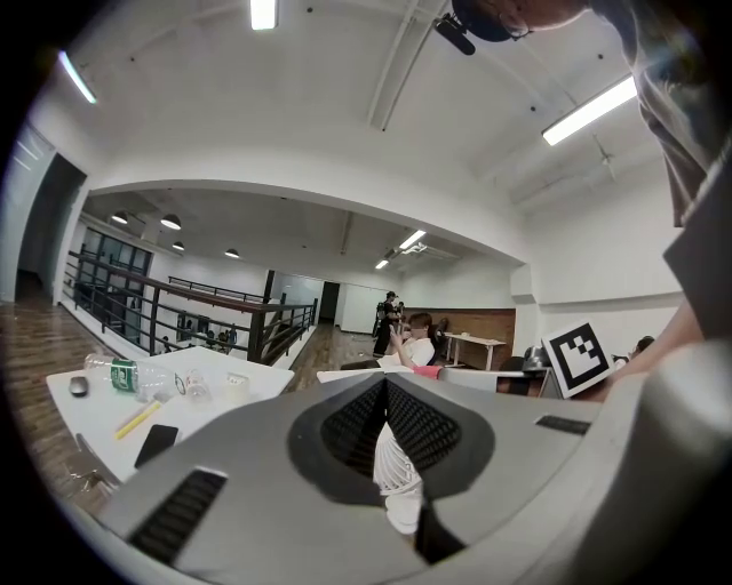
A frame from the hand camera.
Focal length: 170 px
pixel column 507, row 184 z distance from camera (centimetres) = 213
distance camera to pixel column 503, row 222 (centimetres) = 217
distance camera to pixel column 285, row 151 (centimetres) = 139
